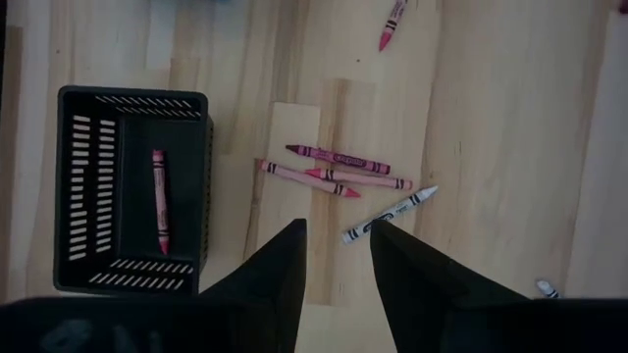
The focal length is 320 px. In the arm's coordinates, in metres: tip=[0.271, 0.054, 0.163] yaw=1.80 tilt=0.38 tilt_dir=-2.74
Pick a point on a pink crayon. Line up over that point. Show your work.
Pink crayon: pixel (332, 176)
Spot straight below the gripper: (342, 205)
Offset right in the image ≈ -0.008 m
Offset up in the image ≈ 0.027 m
Image right, in the arm's axes = (cos(yaw), sin(yaw)) = (cos(1.80), sin(1.80)) = (-0.227, 0.974)
Image up, in the arm's axes = (-sin(yaw), cos(yaw)) = (-0.974, -0.227)
Move = offset right * image right + offset up * image up = -0.008 * (-0.227, 0.974) + 0.027 * (-0.974, -0.227) = (-0.024, -0.014) m
Target = tip + move = (0.271, 0.054) + (-0.024, -0.014) = (0.247, 0.040) m
Distance to move = sqrt((-0.024)^2 + (-0.014)^2) = 0.028 m
Lined up to begin with (within 0.02 m)? 0.028 >= 0.02, so no
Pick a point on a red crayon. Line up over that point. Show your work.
Red crayon: pixel (158, 153)
Spot straight below the gripper: (342, 205)
Offset right in the image ≈ -0.160 m
Offset up in the image ≈ 0.046 m
Image right, in the arm's axes = (cos(yaw), sin(yaw)) = (cos(1.80), sin(1.80)) = (-0.227, 0.974)
Image up, in the arm's axes = (-sin(yaw), cos(yaw)) = (-0.974, -0.227)
Move = offset right * image right + offset up * image up = -0.160 * (-0.227, 0.974) + 0.046 * (-0.974, -0.227) = (-0.008, -0.166) m
Target = tip + move = (0.271, 0.054) + (-0.008, -0.166) = (0.263, -0.112) m
Distance to move = sqrt((-0.008)^2 + (-0.166)^2) = 0.166 m
Lined up to begin with (within 0.02 m)? 0.166 >= 0.02, so no
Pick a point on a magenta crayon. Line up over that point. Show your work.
Magenta crayon: pixel (317, 153)
Spot straight below the gripper: (342, 205)
Offset right in the image ≈ -0.021 m
Offset up in the image ≈ 0.046 m
Image right, in the arm's axes = (cos(yaw), sin(yaw)) = (cos(1.80), sin(1.80)) = (-0.227, 0.974)
Image up, in the arm's axes = (-sin(yaw), cos(yaw)) = (-0.974, -0.227)
Move = offset right * image right + offset up * image up = -0.021 * (-0.227, 0.974) + 0.046 * (-0.974, -0.227) = (-0.040, -0.031) m
Target = tip + move = (0.271, 0.054) + (-0.040, -0.031) = (0.231, 0.023) m
Distance to move = sqrt((-0.040)^2 + (-0.031)^2) = 0.051 m
Lined up to begin with (within 0.02 m)? 0.051 >= 0.02, so no
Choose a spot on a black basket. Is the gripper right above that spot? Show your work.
Black basket: pixel (121, 123)
Spot straight below the gripper: (342, 205)
Offset right in the image ≈ -0.196 m
Offset up in the image ≈ 0.075 m
Image right, in the arm's axes = (cos(yaw), sin(yaw)) = (cos(1.80), sin(1.80)) = (-0.227, 0.974)
Image up, in the arm's axes = (-sin(yaw), cos(yaw)) = (-0.974, -0.227)
Move = offset right * image right + offset up * image up = -0.196 * (-0.227, 0.974) + 0.075 * (-0.974, -0.227) = (-0.029, -0.208) m
Target = tip + move = (0.271, 0.054) + (-0.029, -0.208) = (0.242, -0.154) m
Distance to move = sqrt((-0.029)^2 + (-0.208)^2) = 0.210 m
Lined up (within 0.02 m)? 0.210 >= 0.02, so no
